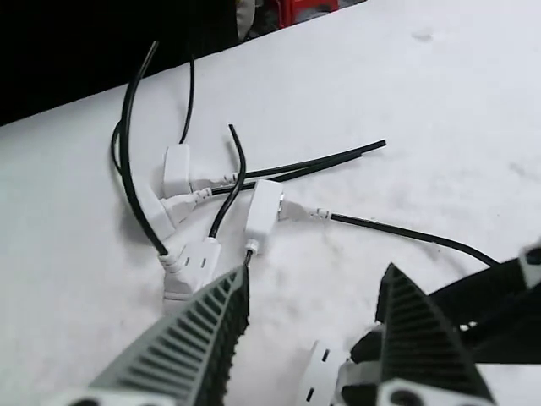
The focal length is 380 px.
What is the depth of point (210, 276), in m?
0.249
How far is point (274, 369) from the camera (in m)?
0.227
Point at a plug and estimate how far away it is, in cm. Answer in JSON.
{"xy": [267, 196], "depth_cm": 27.4}
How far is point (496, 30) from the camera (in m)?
0.417
